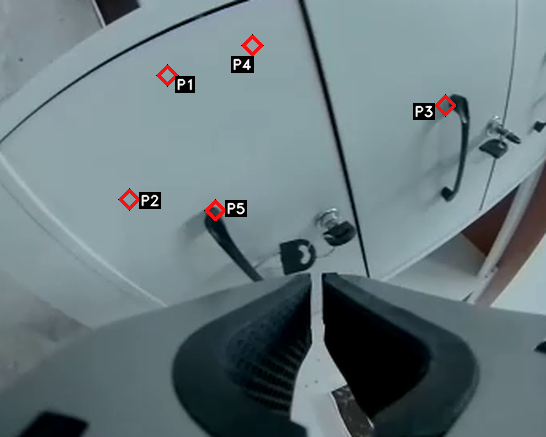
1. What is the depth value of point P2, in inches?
5.1 inches
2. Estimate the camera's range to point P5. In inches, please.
5.7 inches
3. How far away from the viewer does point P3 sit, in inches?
5.0 inches
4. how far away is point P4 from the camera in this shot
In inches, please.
3.5 inches
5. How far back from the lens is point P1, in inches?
3.6 inches
